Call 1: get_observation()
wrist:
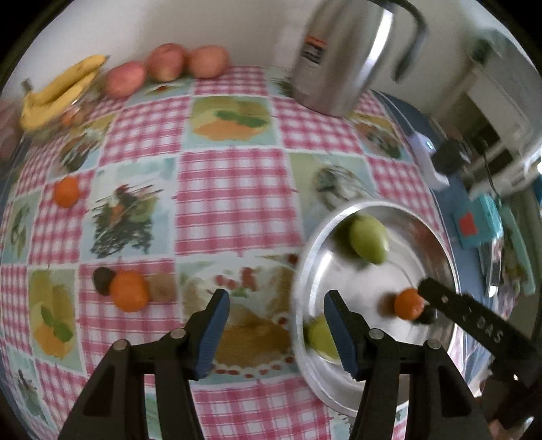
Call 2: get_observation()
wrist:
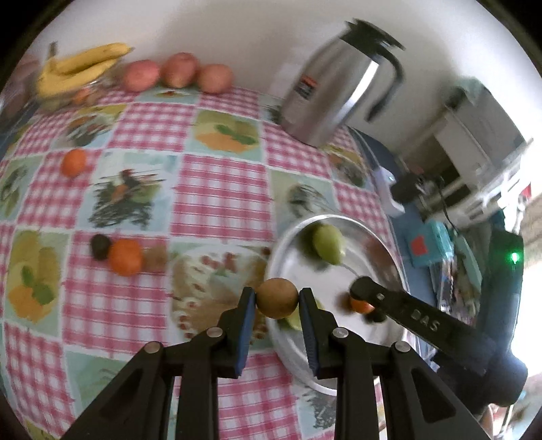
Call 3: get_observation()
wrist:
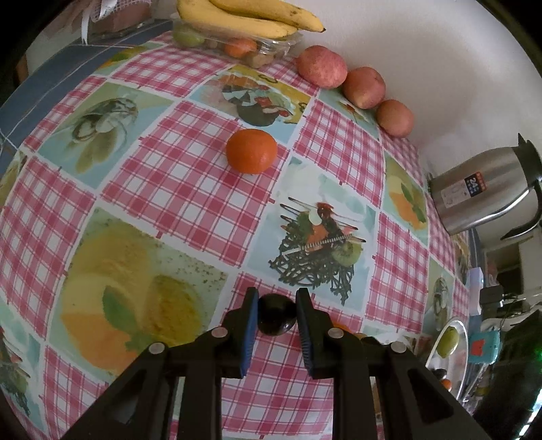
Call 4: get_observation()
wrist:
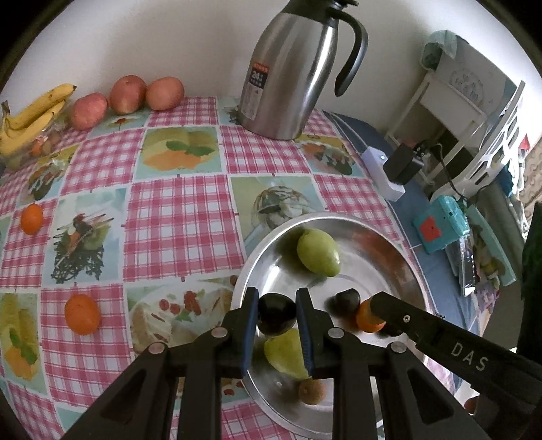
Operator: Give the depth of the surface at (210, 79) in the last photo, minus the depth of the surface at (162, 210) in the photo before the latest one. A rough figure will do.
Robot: 18 cm
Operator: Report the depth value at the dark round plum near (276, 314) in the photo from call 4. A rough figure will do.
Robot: 11 cm
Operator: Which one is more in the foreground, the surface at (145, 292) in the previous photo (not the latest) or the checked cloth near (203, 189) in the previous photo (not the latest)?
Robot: The surface at (145, 292) in the previous photo (not the latest)
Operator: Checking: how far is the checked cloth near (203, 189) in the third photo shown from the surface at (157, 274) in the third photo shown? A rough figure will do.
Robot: 7 cm
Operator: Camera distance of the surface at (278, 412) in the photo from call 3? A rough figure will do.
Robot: 12 cm
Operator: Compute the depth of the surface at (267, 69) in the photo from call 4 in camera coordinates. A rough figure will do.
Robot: 21 cm
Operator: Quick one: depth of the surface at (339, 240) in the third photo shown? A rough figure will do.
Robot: 18 cm
